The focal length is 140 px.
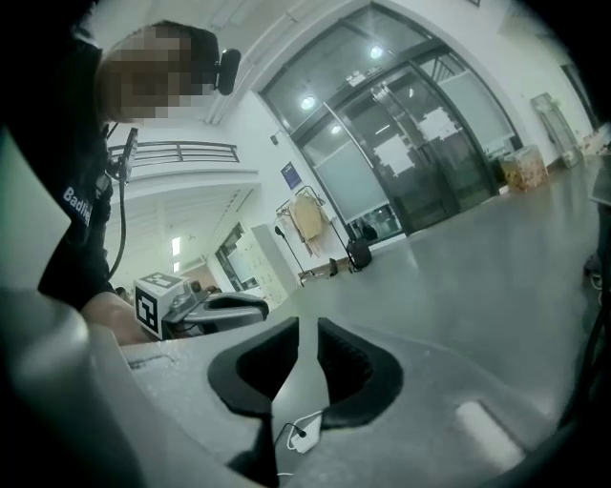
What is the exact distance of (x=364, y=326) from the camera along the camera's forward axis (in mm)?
965

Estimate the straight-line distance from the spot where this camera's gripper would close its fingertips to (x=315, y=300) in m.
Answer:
1.856

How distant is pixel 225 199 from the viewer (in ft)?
10.079

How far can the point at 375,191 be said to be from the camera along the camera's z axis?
210.5cm

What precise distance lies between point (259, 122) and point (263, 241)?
250.3cm

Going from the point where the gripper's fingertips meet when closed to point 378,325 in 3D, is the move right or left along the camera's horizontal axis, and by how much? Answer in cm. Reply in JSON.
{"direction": "right", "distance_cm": 51.2}

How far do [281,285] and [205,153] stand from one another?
10.298ft

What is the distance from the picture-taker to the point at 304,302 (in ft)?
6.490

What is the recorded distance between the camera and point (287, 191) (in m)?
2.579

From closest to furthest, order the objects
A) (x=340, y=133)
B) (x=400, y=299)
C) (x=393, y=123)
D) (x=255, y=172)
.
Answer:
(x=400, y=299) < (x=393, y=123) < (x=340, y=133) < (x=255, y=172)

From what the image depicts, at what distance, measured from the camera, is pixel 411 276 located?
1114mm

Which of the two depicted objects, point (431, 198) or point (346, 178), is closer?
point (431, 198)

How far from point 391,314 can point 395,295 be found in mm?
204

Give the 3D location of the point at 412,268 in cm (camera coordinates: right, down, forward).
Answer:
(103.5, 23.2, 122.3)

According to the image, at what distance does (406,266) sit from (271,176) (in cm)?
267.4

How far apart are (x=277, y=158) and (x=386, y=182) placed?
1.945m

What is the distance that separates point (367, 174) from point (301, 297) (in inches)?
87.70

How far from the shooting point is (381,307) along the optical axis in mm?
1036

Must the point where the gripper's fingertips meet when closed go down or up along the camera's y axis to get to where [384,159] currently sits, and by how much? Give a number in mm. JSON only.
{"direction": "up", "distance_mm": 1338}

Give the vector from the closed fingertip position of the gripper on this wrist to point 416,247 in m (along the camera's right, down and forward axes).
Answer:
(1.357, -0.020, 1.427)

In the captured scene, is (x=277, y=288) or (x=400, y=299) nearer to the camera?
(x=400, y=299)

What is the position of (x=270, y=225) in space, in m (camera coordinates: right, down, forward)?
(-0.798, -0.421, 3.092)

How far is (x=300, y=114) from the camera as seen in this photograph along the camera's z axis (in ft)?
7.124

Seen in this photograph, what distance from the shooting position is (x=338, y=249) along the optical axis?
246.3 cm

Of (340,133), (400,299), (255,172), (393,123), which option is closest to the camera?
(400,299)

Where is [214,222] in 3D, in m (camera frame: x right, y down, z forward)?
(-2.677, -0.639, 3.734)

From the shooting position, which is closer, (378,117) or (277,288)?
(378,117)
